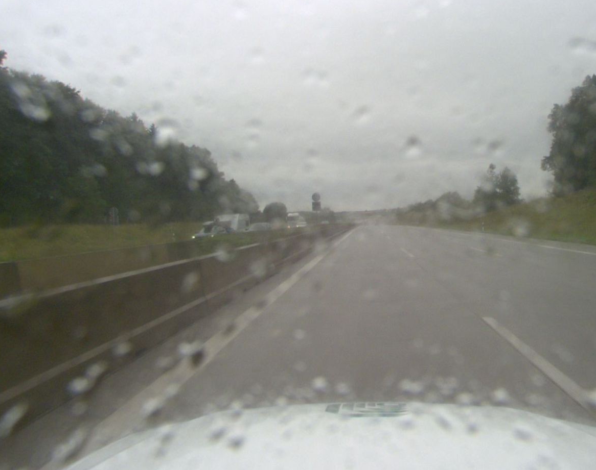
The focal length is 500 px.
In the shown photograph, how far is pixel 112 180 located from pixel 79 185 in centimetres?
1011

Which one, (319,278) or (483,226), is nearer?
(319,278)

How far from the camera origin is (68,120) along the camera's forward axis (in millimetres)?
79166

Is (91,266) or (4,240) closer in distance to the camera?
(91,266)

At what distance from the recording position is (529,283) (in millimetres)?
10866

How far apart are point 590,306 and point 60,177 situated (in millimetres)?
77009

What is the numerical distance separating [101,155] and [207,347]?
83804mm

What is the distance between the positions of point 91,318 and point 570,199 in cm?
5373

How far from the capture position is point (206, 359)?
18.9ft

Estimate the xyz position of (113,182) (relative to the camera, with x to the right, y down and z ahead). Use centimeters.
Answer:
(-2811, -823, 8159)

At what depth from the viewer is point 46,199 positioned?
74822 mm

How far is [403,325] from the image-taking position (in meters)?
7.01

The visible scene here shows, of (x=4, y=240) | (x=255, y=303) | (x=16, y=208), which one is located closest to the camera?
(x=255, y=303)

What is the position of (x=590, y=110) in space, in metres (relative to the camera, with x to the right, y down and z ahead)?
(42.90, -17.85, 66.82)

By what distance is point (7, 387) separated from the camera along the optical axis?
3.99 metres

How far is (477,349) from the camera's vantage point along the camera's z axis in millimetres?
5564

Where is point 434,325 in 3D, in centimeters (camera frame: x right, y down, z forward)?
(197, 127, 691)

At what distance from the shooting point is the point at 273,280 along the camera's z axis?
1259 cm

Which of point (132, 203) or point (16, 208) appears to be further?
point (132, 203)

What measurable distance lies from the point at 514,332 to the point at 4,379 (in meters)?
5.47

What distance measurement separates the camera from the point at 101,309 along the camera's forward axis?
17.6 feet

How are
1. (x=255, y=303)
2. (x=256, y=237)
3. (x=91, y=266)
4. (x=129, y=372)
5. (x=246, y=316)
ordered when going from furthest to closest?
1. (x=256, y=237)
2. (x=91, y=266)
3. (x=255, y=303)
4. (x=246, y=316)
5. (x=129, y=372)

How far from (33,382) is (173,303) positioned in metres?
3.04
